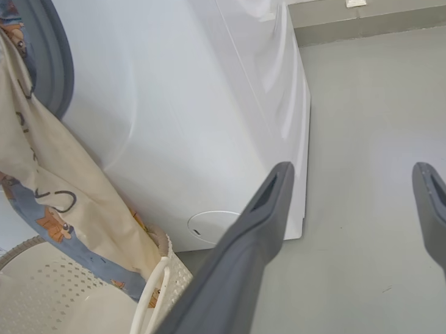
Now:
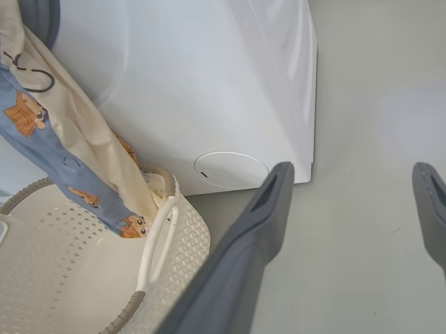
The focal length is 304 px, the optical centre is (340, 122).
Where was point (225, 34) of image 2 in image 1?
[225, 108]
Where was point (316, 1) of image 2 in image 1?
[310, 59]
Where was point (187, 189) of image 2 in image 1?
[181, 246]
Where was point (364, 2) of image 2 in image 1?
[355, 60]
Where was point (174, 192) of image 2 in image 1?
[167, 253]
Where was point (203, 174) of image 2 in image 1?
[196, 231]
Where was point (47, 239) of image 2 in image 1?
[35, 297]
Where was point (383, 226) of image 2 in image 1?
[372, 284]
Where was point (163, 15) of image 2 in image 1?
[171, 92]
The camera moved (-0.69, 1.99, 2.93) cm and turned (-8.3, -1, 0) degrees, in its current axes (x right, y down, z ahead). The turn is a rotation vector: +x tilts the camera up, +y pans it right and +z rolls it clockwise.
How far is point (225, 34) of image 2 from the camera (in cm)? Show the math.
Same point in image 1: (225, 108)
Lens distortion: small
Corrected for the turn = (225, 108) rotated by (8.3, 1, 0) degrees = (229, 63)
Shift in y = 63 - 34 = 29 px
Pixels from centre = 63 - 122 = -59 px
Depth = (focal length · move down - pixels from centre · move ahead) / shift = (304 · 1.99 - (-59) · 2.93) / 29 = (604.96 - (-172.87)) / 29 = 777.83 / 29 = 26.8 cm
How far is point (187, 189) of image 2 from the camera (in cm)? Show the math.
Same point in image 1: (181, 246)
Lens distortion: small
Corrected for the turn = (181, 246) rotated by (8.3, 1, 0) degrees = (195, 196)
Shift in x = 195 - 187 = 8 px, too small to triangulate
Estimated depth ≈ 46.7 cm
